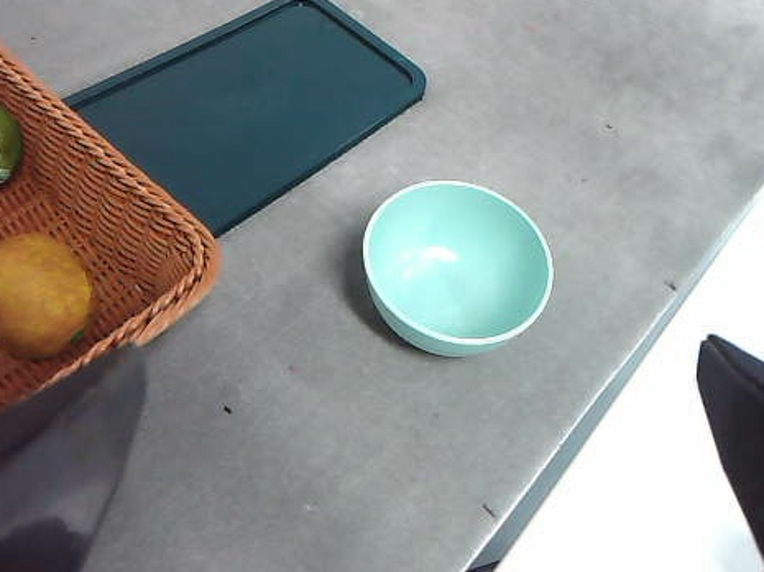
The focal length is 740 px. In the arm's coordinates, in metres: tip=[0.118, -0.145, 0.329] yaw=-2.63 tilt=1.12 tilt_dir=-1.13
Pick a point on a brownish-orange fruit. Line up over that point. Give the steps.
Brownish-orange fruit: pixel (32, 293)
Where the gripper would land: below the image
Gap right in the image ≈ -0.177 m
Gap up in the image ≈ 0.166 m
Image right, in the arm's axes = (cos(yaw), sin(yaw)) = (cos(-2.63), sin(-2.63)) = (-0.872, -0.490)
Image up, in the arm's axes = (-sin(yaw), cos(yaw)) = (0.490, -0.872)
Move = gap right × image right + gap up × image up = -0.177 × (-0.872, -0.490) + 0.166 × (0.490, -0.872) = (0.236, -0.058) m
New position = tip + move = (0.118, -0.145) + (0.236, -0.058) = (0.354, -0.203) m
Distance to move = √(0.236² + (-0.058)²) = 0.243 m
Lined up before the move (within 0.02 m)? 0.243 ≥ 0.02, so no
